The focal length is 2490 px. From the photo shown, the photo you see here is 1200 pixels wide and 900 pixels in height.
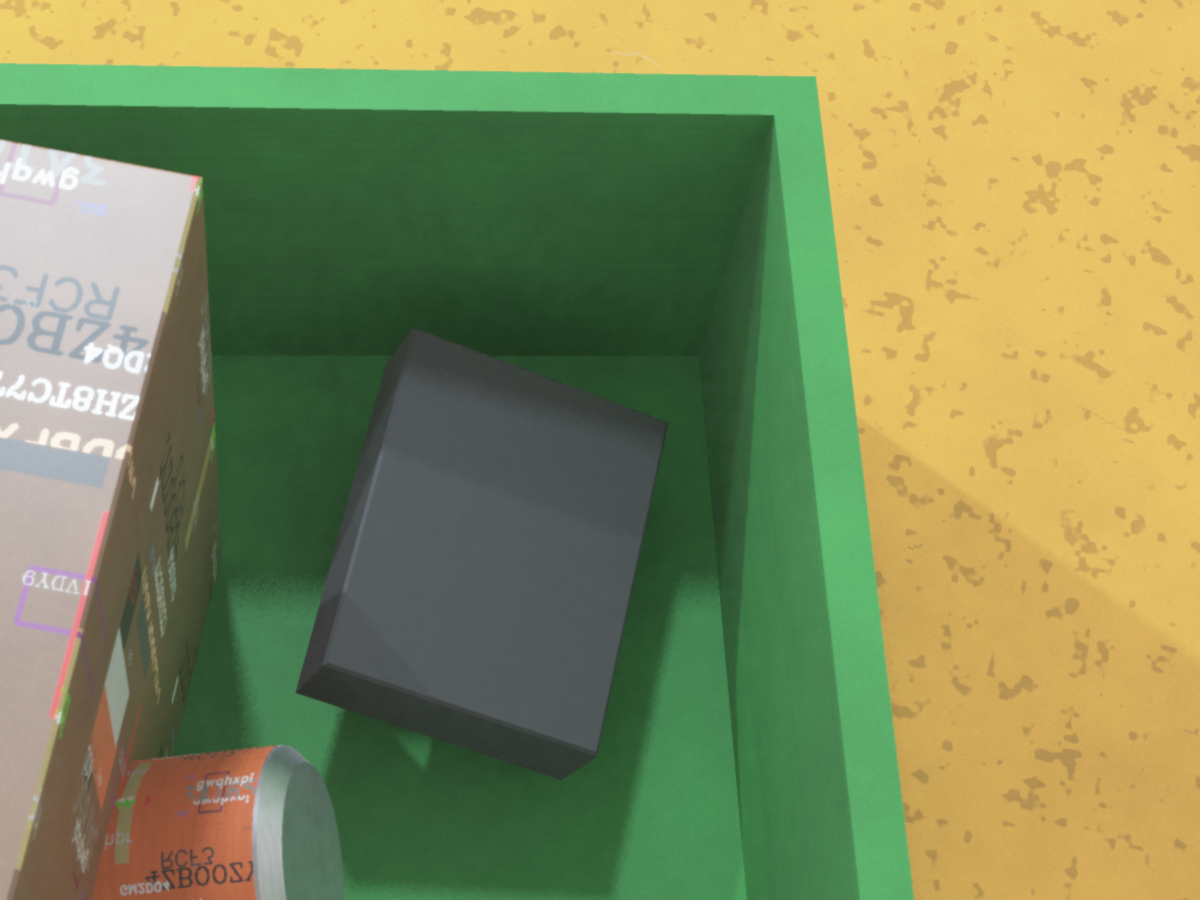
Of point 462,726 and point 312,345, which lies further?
point 312,345

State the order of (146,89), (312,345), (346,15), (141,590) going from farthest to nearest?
(346,15) → (312,345) → (146,89) → (141,590)

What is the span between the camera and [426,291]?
2.096 feet

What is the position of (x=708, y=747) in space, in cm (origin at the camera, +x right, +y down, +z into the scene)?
(2.7, 7.5, 62.9)

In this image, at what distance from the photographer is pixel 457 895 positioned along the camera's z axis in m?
0.605

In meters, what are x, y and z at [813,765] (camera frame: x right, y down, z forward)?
(0.046, 0.068, 0.536)

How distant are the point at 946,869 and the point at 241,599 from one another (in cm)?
19.1

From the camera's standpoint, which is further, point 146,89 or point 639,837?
point 639,837

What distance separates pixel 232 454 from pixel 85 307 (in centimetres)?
19.1

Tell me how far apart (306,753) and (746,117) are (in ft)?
0.624

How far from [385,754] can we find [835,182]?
0.217m

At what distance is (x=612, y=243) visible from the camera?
0.623 meters

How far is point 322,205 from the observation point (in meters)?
0.599

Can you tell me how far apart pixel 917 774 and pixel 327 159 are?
0.709ft

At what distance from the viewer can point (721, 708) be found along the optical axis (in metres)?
0.634

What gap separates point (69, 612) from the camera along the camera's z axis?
1.426 feet

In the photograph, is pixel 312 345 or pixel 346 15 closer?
pixel 312 345

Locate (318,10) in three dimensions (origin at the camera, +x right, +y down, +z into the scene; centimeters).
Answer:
(-8.1, -12.7, 72.0)

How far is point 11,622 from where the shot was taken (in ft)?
1.419

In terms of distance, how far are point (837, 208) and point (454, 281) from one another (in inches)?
5.17

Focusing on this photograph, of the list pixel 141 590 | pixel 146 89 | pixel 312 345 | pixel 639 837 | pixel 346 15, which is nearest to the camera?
pixel 141 590

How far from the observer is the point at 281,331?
0.653 meters

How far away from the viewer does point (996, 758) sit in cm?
64.0
